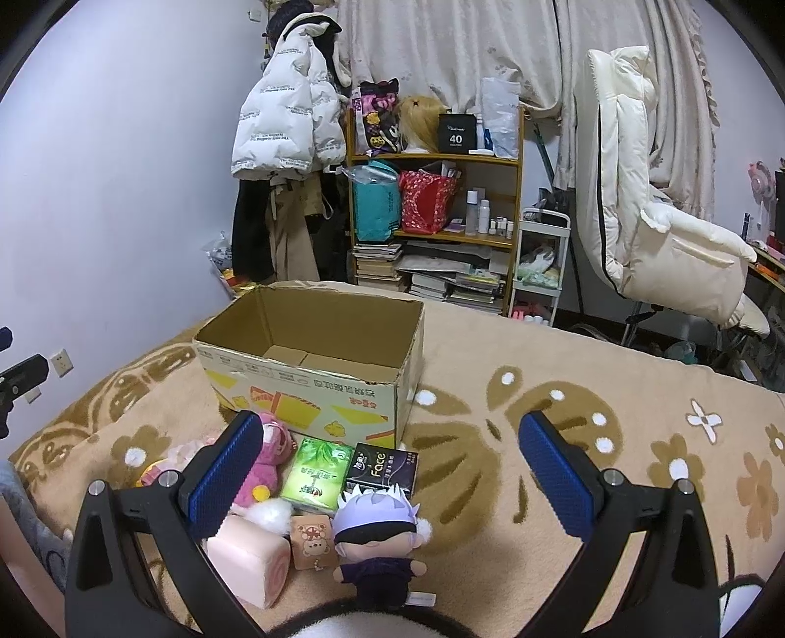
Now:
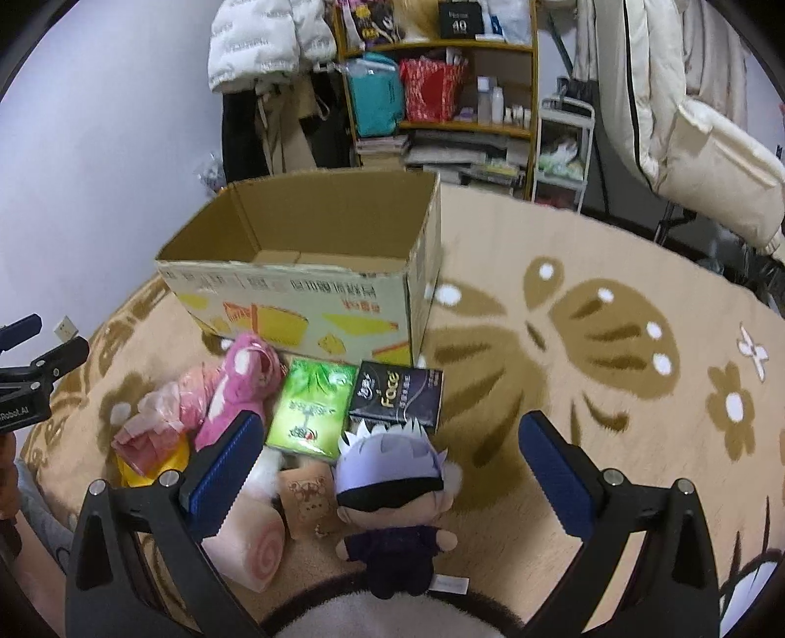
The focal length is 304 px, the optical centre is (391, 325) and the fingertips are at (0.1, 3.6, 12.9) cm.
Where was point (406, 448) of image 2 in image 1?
[390, 502]
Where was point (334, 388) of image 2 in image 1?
[336, 461]
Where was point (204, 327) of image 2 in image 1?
[223, 401]
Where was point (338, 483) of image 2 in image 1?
[336, 527]
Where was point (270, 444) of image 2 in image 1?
[284, 497]
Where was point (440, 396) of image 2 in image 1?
[415, 471]
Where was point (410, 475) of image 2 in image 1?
[392, 519]
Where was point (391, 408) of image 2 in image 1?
[378, 477]
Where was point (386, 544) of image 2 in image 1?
[372, 568]
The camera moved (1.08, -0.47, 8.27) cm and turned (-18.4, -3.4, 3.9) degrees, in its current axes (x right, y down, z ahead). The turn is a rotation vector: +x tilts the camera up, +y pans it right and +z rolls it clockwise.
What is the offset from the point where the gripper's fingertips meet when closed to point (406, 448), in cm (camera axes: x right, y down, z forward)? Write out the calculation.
Match in image 1: (390, 502)
Lens distortion: too large to triangulate
Estimated depth: about 16.5 cm
Right of the camera: about 0.9 cm
Down from the camera: about 7.1 cm
Offset = (right, down, depth) - fingertips = (0.9, 7.1, 16.5) - (0.1, 3.6, 12.9) = (0.8, 3.5, 3.6) cm
Would closing now pinch that exact spot? no
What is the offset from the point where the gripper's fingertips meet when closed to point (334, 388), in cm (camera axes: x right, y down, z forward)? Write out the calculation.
Match in image 1: (336, 461)
Lens distortion: too large to triangulate
Estimated depth: about 21.7 cm
Right of the camera: about -4.2 cm
Down from the camera: about 4.7 cm
Offset = (right, down, depth) - fingertips = (-4.2, 4.7, 21.7) - (0.1, 3.6, 12.9) = (-4.3, 1.1, 8.8) cm
Would closing now pinch that exact spot? no
